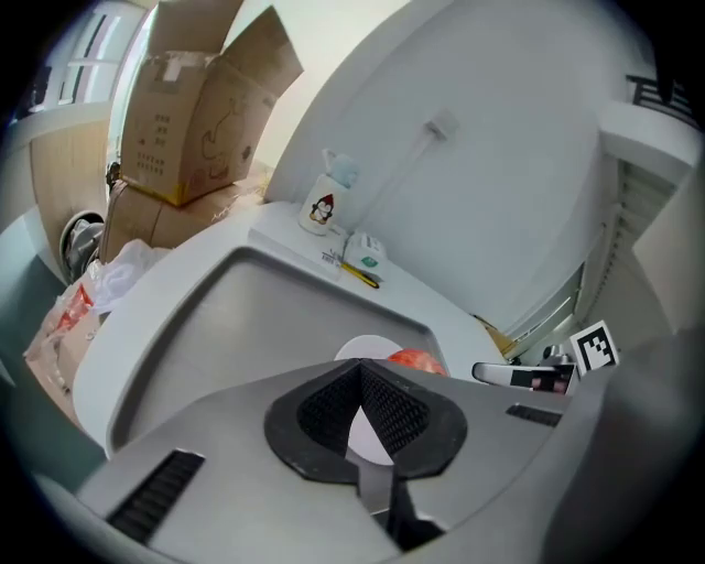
In this photo, of the spot at (500, 337) and the spot at (418, 262), the more distant one is the spot at (500, 337).
The camera sees the spot at (357, 147) at a depth of eighteen inches.
The spot at (483, 234) appears at a camera distance of twenty-six inches.
With the spot at (323, 360) set to zero depth, the spot at (466, 247) sits at twenty-one inches.
Straight-line distance, the spot at (483, 234) to the spot at (461, 249): five inches.
The spot at (357, 147) and the spot at (418, 262) sit about twenty-one inches from each other.
The depth of the spot at (461, 249) is twenty-eight inches.
